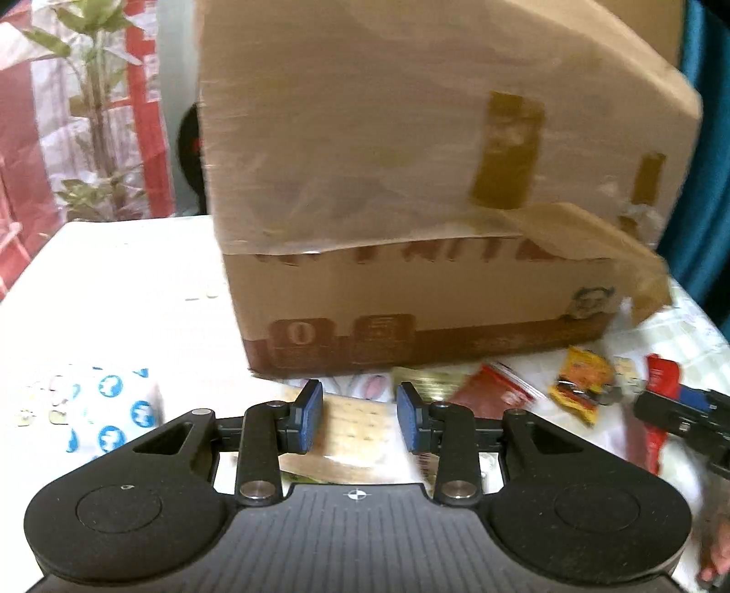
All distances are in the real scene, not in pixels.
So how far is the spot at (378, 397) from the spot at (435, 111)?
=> My estimate is 15.5 cm.
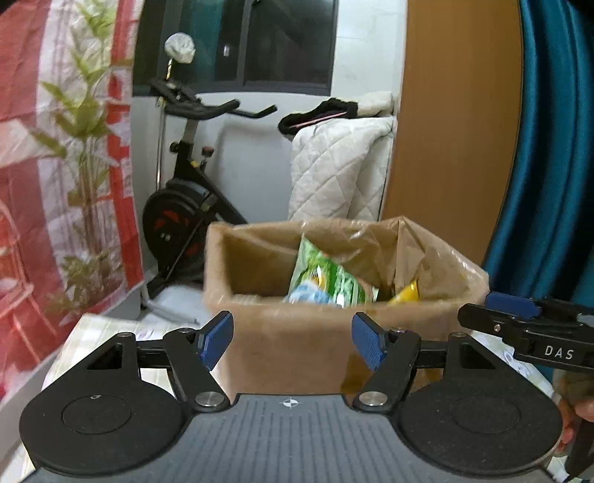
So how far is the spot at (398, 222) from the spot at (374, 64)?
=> My estimate is 93.0 cm.
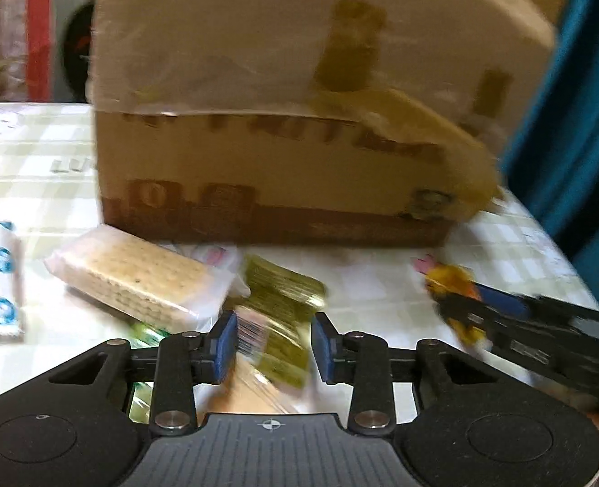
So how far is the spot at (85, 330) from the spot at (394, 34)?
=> My estimate is 22.3 cm.
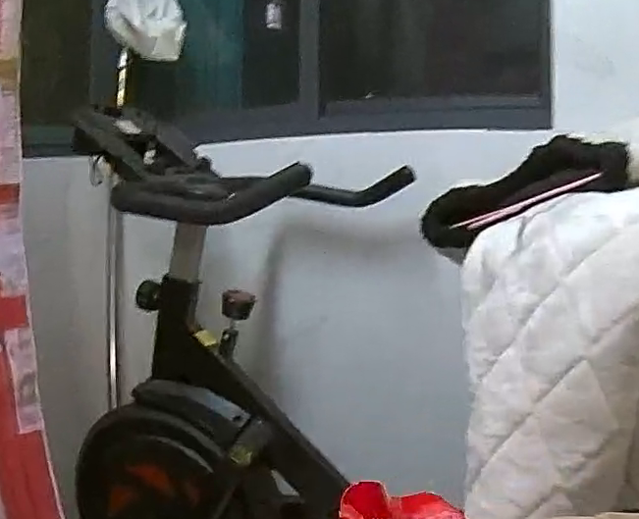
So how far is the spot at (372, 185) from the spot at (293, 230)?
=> My estimate is 22.4 cm.
